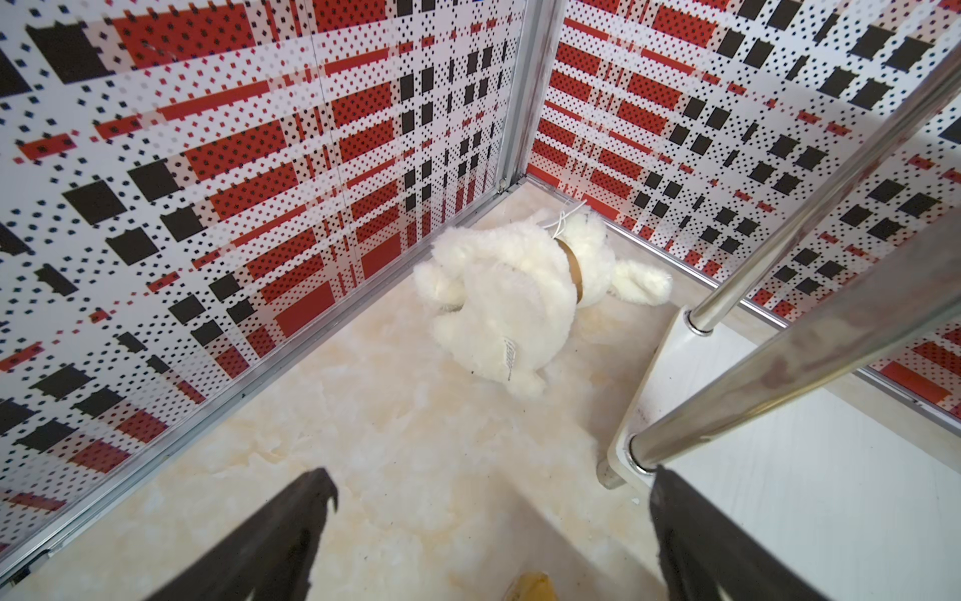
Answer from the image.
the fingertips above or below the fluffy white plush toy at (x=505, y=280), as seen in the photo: below
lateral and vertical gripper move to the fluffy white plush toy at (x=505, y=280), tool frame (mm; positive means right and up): +17, -27
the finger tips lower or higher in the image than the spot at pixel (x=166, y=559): higher
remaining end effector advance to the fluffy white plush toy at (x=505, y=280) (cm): 19.3
